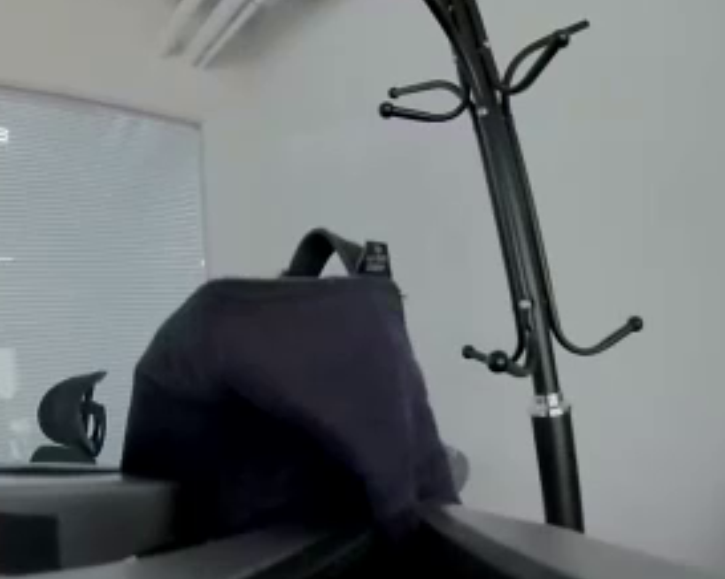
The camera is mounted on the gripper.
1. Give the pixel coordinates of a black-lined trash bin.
no black-lined trash bin in this image
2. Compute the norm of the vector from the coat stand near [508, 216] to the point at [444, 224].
0.83 metres
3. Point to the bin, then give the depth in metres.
no bin visible
